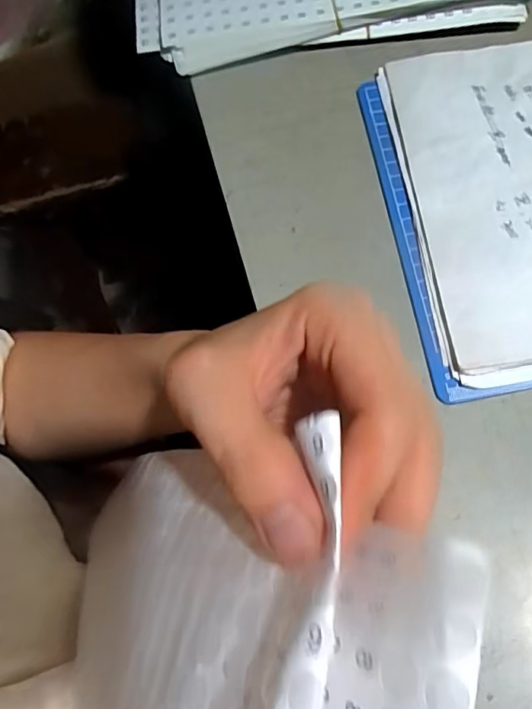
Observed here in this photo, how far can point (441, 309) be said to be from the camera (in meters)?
0.237

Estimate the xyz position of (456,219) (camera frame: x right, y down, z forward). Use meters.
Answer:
(0.105, -0.073, 0.256)

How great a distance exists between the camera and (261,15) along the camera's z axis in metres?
0.321

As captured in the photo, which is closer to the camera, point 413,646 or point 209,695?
point 413,646

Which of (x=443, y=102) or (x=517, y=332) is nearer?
(x=517, y=332)

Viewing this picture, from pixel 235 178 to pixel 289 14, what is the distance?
120 mm

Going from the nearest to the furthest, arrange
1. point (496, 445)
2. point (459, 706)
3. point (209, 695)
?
point (459, 706)
point (209, 695)
point (496, 445)

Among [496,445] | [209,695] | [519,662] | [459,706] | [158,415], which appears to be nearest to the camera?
[459,706]

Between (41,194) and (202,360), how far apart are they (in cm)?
64.3

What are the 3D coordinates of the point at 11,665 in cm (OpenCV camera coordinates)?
(-11.0, 14.0, 24.6)

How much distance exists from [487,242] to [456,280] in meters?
0.030

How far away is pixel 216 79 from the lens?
13.13 inches

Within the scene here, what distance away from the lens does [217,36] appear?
325 millimetres

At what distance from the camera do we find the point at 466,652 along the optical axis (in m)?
0.104

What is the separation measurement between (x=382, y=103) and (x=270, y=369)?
0.217 metres

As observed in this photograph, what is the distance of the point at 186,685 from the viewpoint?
0.155 meters

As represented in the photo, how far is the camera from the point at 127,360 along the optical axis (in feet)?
0.867

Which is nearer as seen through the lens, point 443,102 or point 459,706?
point 459,706

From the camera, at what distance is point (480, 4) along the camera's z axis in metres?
0.302

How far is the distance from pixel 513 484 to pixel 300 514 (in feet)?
0.395

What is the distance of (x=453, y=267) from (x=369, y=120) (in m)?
0.115

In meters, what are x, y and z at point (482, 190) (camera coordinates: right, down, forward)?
(0.121, -0.091, 0.260)

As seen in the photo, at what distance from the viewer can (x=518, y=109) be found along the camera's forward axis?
0.905ft
